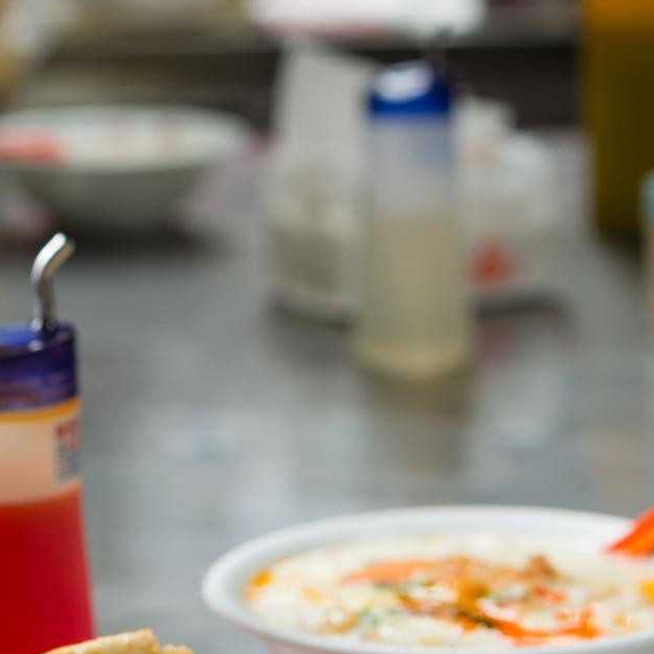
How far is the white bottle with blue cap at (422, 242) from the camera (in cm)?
210.7
